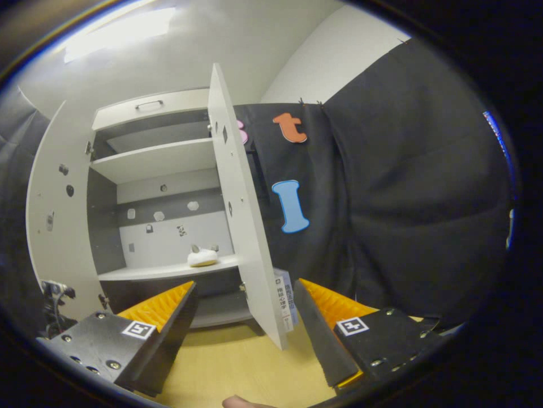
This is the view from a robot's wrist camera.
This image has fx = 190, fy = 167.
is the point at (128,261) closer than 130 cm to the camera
Yes.
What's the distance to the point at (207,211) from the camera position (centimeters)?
That's 76.9 cm.
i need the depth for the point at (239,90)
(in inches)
Estimated at 83.2 in.
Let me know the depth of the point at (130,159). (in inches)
Its depth is about 19.8 in.
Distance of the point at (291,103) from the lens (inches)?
Close to 47.3 in.
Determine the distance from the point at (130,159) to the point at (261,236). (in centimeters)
I get 60.2 cm.
